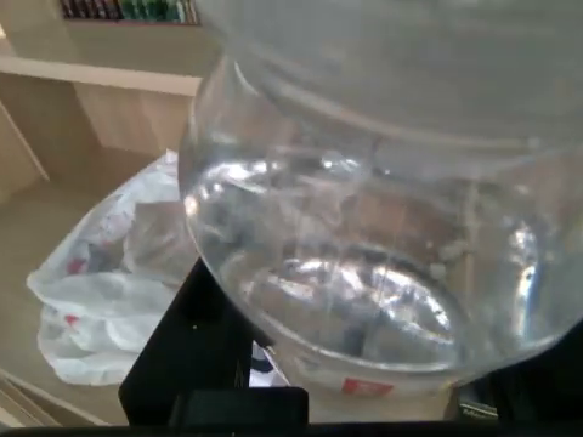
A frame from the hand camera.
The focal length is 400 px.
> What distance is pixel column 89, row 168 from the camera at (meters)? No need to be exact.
about 0.90 m
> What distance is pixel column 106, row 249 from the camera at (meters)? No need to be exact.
about 0.61 m
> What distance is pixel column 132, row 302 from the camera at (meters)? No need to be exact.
about 0.48 m
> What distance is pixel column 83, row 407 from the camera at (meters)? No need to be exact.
about 0.48 m
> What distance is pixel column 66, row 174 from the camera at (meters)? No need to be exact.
about 0.88 m
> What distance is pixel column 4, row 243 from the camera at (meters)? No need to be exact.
about 0.72 m
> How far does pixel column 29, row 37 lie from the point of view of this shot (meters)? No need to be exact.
about 0.79 m
